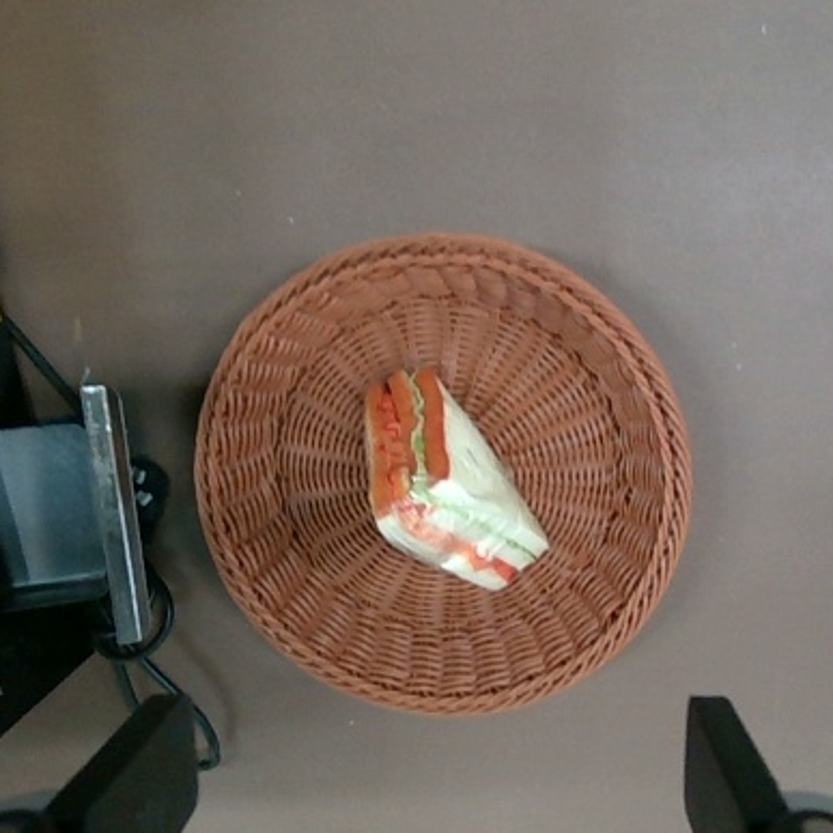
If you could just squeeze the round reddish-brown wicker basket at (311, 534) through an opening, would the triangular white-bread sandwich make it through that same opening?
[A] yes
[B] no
A
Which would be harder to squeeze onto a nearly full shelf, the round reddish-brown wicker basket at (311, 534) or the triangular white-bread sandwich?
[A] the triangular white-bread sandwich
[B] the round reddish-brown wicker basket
B
